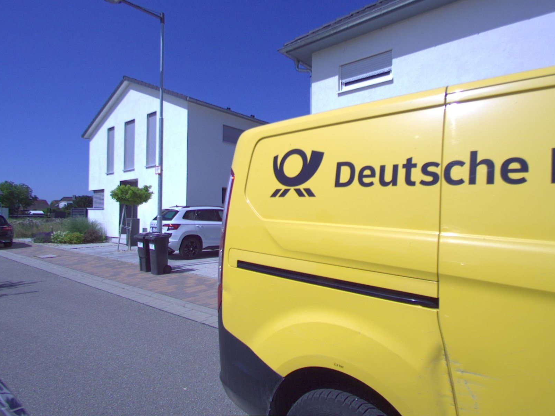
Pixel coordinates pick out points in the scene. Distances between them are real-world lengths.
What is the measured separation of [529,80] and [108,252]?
13.4 metres

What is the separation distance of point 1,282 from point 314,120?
830 centimetres

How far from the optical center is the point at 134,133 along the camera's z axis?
1548 cm

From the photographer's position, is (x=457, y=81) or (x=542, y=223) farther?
(x=457, y=81)

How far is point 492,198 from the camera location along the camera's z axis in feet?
4.15

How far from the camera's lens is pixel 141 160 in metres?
15.2

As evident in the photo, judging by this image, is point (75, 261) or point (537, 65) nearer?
point (537, 65)

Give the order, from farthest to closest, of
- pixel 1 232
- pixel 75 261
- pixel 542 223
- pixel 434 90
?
pixel 1 232 → pixel 75 261 → pixel 434 90 → pixel 542 223

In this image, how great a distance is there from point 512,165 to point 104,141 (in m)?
19.4

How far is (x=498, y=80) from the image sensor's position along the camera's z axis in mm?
1316

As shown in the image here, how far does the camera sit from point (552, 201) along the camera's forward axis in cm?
110

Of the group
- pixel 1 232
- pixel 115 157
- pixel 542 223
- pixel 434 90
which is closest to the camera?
pixel 542 223

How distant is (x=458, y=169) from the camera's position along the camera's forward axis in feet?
4.46

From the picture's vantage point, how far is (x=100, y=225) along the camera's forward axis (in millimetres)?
17375

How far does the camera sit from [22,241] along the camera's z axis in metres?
17.0

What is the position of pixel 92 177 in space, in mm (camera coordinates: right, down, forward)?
(-10064, -1604, 18391)

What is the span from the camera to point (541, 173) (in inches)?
47.1

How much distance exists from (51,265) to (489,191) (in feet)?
35.6

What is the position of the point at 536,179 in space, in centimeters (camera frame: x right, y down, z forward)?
(82, -9, 113)

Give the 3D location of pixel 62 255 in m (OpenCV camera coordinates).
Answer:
(-7.42, 1.58, 11.61)

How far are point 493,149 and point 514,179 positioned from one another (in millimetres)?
119

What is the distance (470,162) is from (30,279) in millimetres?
8932

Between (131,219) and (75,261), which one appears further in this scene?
(131,219)
